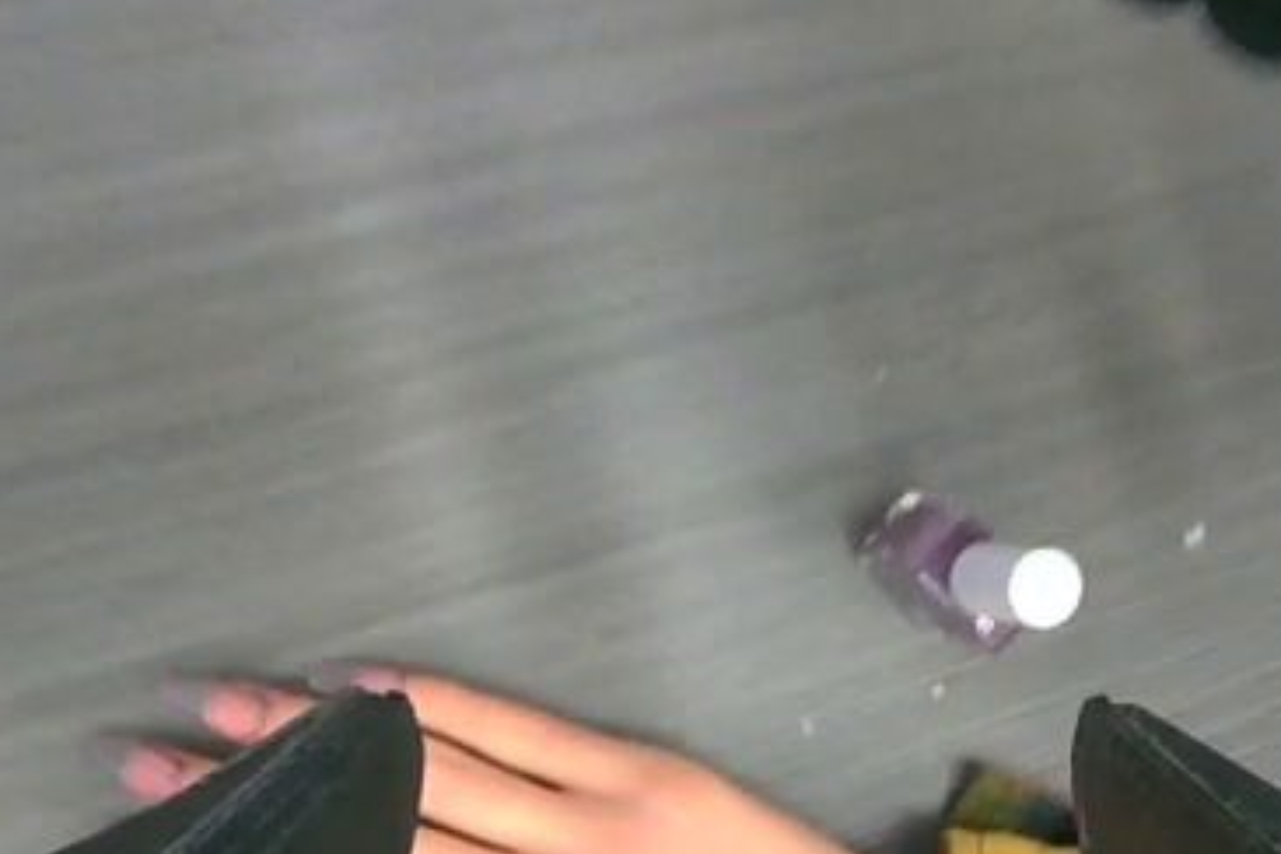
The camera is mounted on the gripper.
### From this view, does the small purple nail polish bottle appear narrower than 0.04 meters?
Yes

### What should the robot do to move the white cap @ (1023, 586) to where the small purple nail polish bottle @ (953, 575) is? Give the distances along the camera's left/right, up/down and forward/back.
0.010 meters left / 0.002 meters up / 0.026 meters forward

